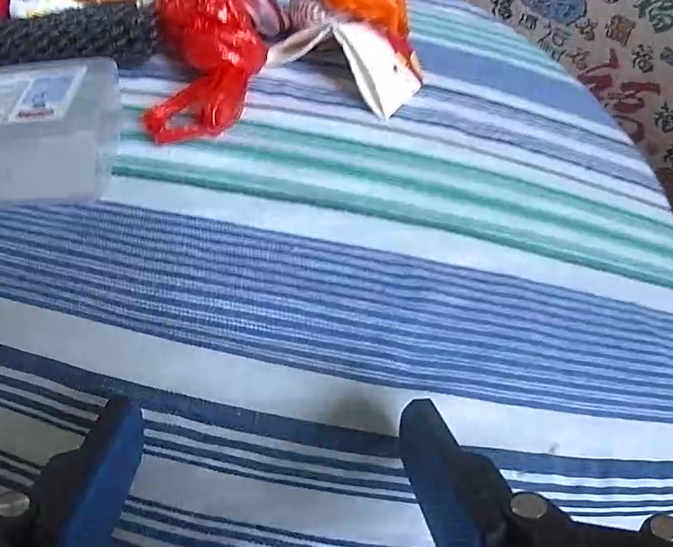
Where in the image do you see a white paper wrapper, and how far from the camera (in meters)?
(376,66), 0.212 meters

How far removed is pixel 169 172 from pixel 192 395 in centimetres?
8.8

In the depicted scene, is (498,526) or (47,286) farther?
(47,286)

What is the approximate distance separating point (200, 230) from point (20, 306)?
0.202ft

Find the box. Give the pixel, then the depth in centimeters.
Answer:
[17, 132], 12.9 centimeters

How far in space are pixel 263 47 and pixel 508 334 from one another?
0.16 meters

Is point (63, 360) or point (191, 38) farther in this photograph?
point (191, 38)

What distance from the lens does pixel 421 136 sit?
213 mm

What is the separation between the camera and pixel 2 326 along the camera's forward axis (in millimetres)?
120

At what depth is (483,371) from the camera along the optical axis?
141 millimetres

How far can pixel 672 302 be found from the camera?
0.18 meters

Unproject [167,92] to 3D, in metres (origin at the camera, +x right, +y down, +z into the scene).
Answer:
(-0.074, -0.081, 0.205)

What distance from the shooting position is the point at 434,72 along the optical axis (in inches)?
10.26

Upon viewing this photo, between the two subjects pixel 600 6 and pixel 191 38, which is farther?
pixel 600 6

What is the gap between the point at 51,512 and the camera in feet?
0.21

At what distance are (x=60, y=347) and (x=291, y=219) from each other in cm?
8.4

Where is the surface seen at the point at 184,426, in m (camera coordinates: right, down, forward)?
(-0.036, 0.038, 0.115)

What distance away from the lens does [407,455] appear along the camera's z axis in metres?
0.11

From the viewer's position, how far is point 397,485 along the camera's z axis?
4.56 inches
